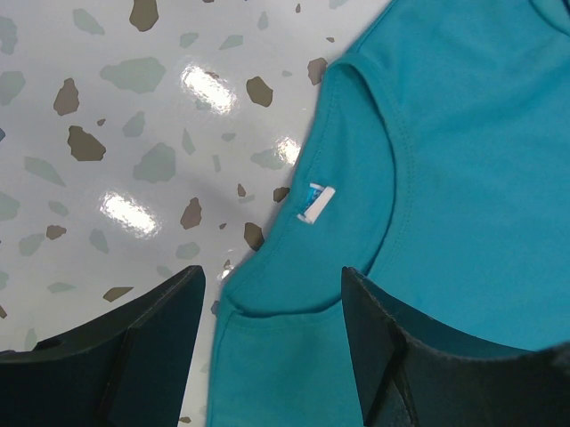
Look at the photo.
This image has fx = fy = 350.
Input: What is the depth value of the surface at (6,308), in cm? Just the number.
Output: 20.6
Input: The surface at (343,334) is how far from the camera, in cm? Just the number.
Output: 25.4
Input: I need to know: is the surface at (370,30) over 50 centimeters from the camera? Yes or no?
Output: No
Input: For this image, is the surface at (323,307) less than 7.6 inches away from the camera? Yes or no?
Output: No
